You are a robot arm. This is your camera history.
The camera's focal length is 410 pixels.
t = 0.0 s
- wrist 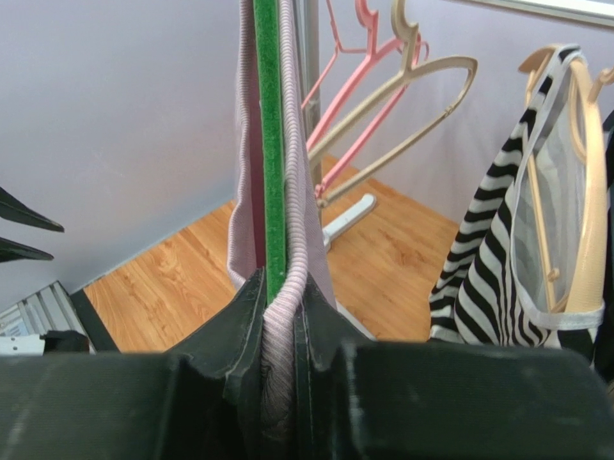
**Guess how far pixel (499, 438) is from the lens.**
3.0 cm.

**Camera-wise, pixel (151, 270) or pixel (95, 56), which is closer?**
Pixel (95, 56).

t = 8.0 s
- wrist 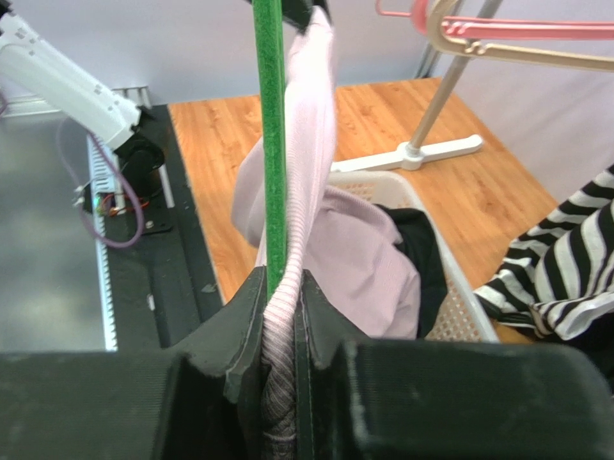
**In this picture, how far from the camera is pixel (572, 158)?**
82.5 cm.

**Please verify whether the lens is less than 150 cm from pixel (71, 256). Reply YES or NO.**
YES.

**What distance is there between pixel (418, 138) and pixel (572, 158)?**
29.8 cm.

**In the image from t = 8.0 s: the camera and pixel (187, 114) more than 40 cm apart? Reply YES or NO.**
YES.

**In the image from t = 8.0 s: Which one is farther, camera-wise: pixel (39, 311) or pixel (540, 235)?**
Pixel (540, 235).

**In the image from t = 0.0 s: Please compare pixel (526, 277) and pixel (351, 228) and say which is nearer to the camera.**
Pixel (526, 277).

